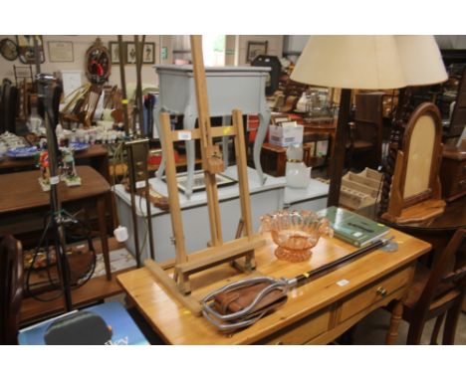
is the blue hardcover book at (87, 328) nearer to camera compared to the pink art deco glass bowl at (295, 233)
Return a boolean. true
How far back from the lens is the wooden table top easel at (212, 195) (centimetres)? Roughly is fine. 166 cm
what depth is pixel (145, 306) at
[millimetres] 1577 mm
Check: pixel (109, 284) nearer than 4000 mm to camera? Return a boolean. true
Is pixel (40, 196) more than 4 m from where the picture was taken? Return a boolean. false
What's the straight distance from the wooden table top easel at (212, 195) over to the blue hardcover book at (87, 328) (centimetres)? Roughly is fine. 48 cm
